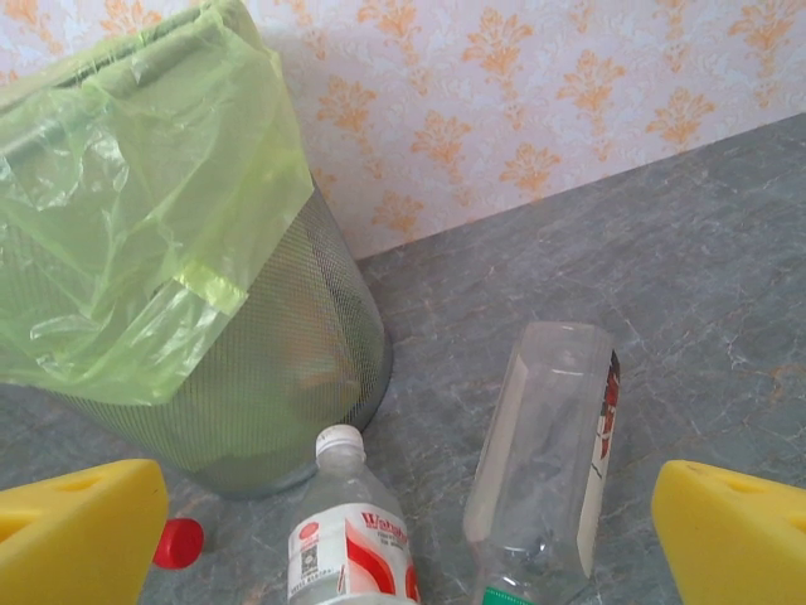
- tool tip to the red cap: 30.6 centimetres
- offset from gripper axis to the red-and-white label at pixel (350, 547): left 3.0 centimetres / down 15.2 centimetres
